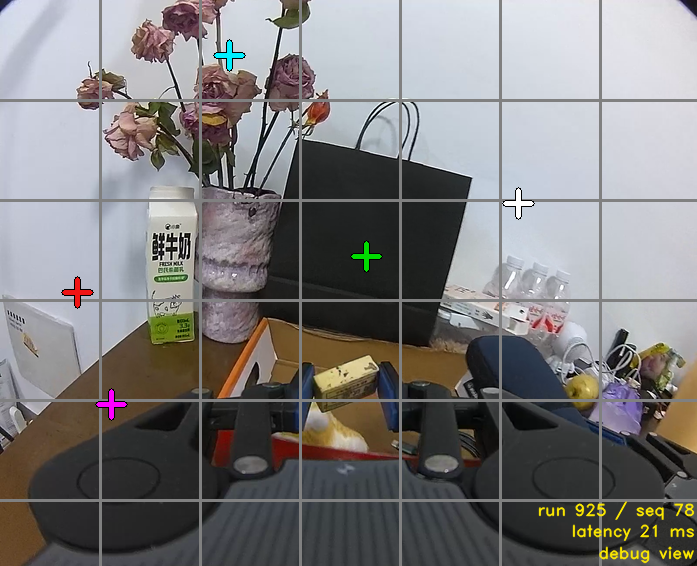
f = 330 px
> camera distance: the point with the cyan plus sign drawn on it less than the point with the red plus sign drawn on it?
yes
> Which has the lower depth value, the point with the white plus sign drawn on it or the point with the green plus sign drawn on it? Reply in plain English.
The point with the green plus sign drawn on it sits closer.
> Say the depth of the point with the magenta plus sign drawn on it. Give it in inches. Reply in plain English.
Looks like 11.6 in.
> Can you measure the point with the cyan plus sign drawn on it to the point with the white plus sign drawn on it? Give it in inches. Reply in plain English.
Around 23.8 in, point to point.
